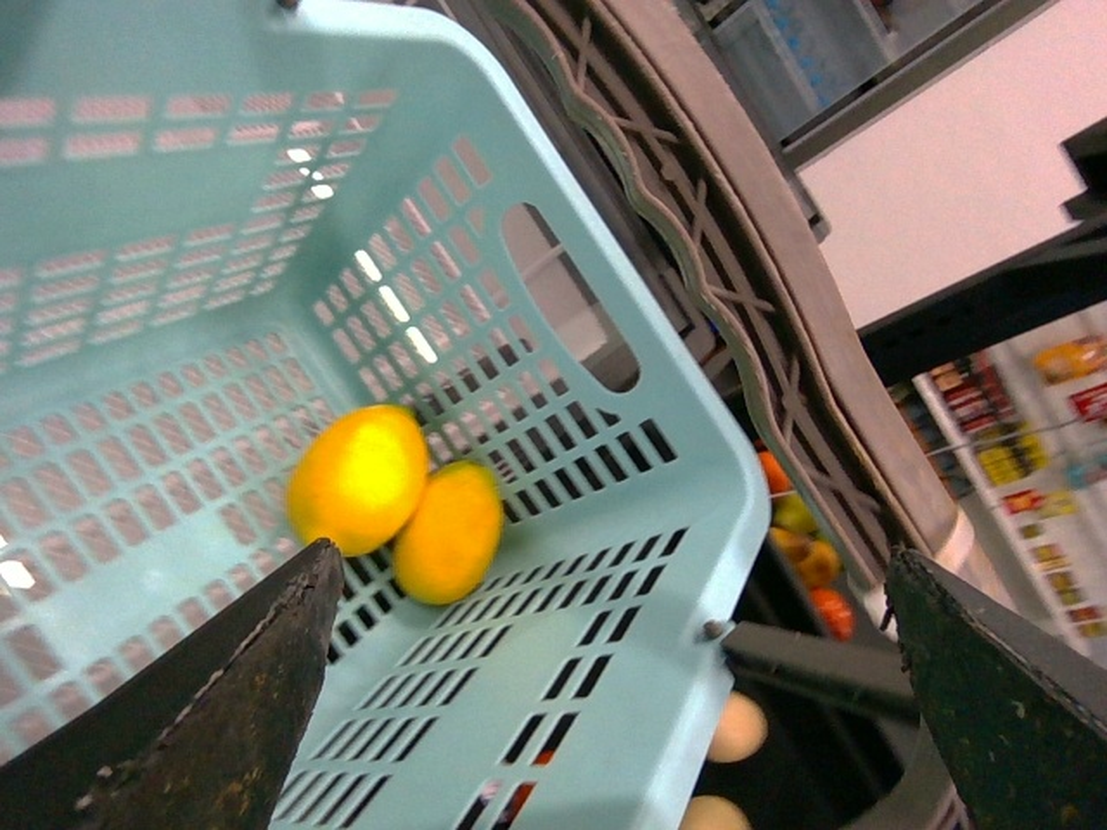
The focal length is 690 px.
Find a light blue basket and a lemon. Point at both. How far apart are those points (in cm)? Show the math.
Light blue basket: pixel (260, 197), depth ≈ 30.8 cm
Lemon: pixel (358, 479), depth ≈ 34.8 cm
Gap in the image plane ≈ 13.4 cm
Depth gap = 34.8 - 30.8 = 4.0 cm
Distance = sqrt(gap in the image plane^2 + depth gap^2) = sqrt(13.4^2 + 4.0^2) = 14.0 cm
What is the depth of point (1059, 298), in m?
0.583
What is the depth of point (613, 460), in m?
0.374
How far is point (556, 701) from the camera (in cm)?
25.7
